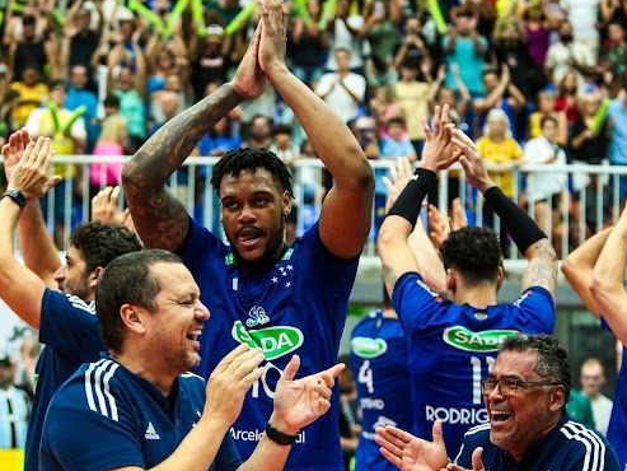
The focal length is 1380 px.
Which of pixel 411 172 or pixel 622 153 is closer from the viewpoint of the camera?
pixel 411 172

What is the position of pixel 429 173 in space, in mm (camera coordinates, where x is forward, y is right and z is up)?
(7554, 633, 337)

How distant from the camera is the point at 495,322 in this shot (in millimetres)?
7284

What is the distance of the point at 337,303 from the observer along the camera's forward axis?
625cm

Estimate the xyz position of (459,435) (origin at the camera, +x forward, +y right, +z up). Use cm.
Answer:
(748, 79, -108)

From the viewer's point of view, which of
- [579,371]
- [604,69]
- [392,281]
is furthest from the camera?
[604,69]

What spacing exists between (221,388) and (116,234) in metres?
2.21

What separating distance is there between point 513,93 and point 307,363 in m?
13.7

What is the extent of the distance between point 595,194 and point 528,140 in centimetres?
162

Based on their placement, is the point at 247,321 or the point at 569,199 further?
the point at 569,199

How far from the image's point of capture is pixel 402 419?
10.2m

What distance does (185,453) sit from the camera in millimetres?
4543

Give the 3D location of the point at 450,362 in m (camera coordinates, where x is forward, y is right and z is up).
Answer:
(7.32, 0.73, -0.67)

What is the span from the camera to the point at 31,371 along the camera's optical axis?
1520cm

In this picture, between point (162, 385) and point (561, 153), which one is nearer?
point (162, 385)

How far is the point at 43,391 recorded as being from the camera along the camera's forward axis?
6.35 m

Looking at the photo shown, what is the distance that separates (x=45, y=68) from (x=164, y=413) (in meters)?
15.2

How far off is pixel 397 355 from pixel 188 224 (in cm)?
421

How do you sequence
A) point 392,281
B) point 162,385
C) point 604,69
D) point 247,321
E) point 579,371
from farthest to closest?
1. point 604,69
2. point 579,371
3. point 392,281
4. point 247,321
5. point 162,385

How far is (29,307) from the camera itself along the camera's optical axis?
20.6ft

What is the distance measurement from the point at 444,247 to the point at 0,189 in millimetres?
10336

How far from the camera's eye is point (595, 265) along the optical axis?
746 centimetres

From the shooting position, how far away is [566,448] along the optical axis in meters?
5.90
